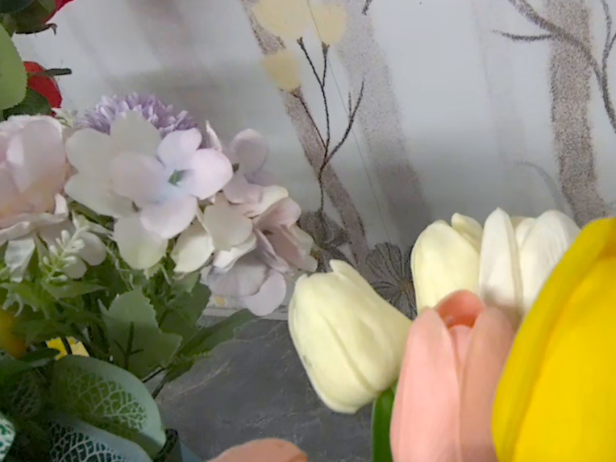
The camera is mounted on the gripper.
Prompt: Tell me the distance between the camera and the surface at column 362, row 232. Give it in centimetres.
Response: Relative to the camera, the surface at column 362, row 232 sits at a depth of 59cm.

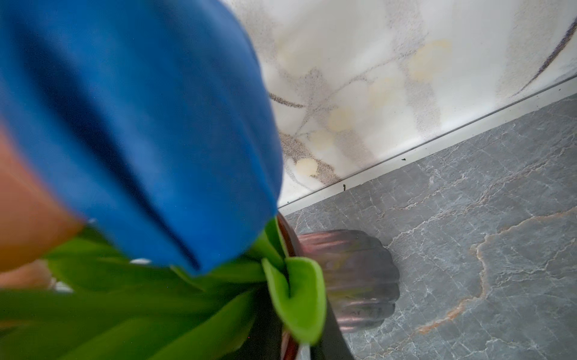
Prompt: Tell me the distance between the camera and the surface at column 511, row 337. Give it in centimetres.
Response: Relative to the camera, the surface at column 511, row 337 sits at a depth of 19cm.

